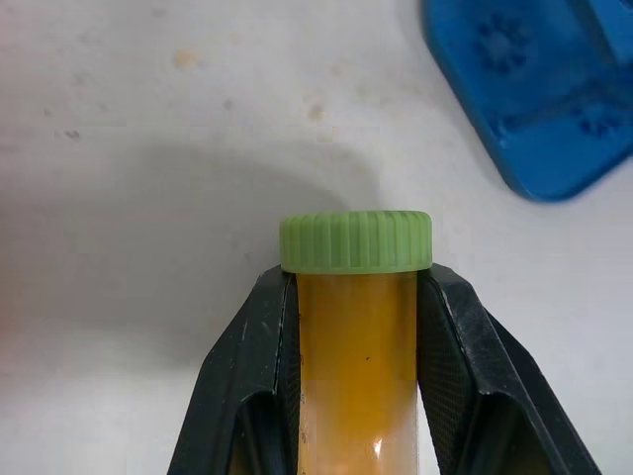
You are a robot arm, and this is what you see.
At what distance from the camera does the spot at (182, 143) appear?
=> 100 millimetres
At what distance from the camera does the green cap located at (357, 240) appear?
=> 79 millimetres
At what distance from the camera does the yellow tube located at (357, 365) appear?
=> 83 millimetres
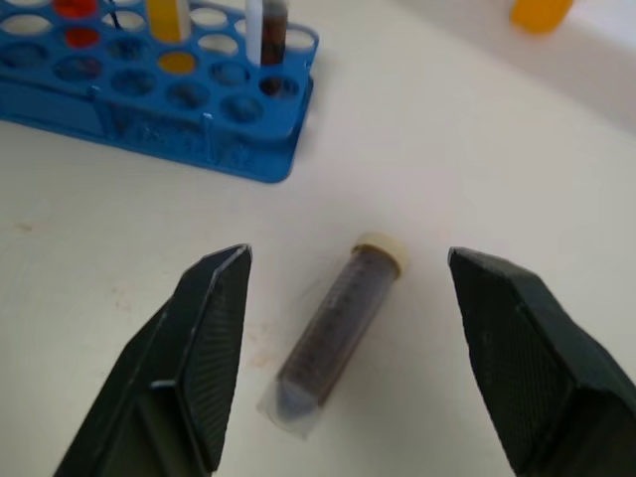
At what distance from the camera does the brown tube located at (338, 327) appear?
=> 199 millimetres
At what distance from the camera does the spot at (540, 423) appear?
=> 63 millimetres
At what distance from the camera does the spot at (472, 265) appear?
=> 90 millimetres
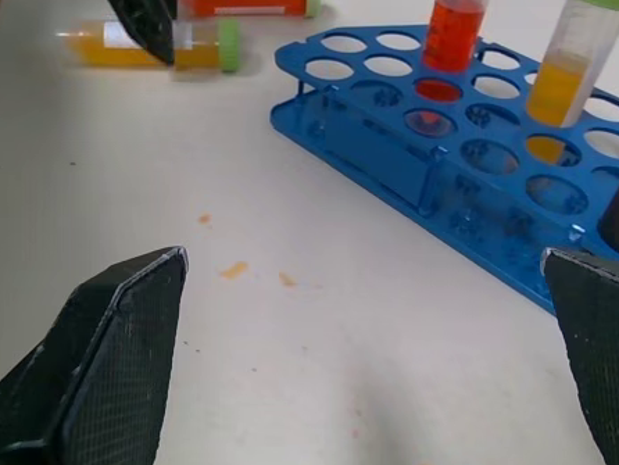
At what distance from the camera does the spot at (293, 52) appear?
=> 313 millimetres
At what distance from the camera does the spot at (571, 331) appear?
=> 91 millimetres
At what distance from the camera does the spot at (156, 217) appear?
=> 262 millimetres
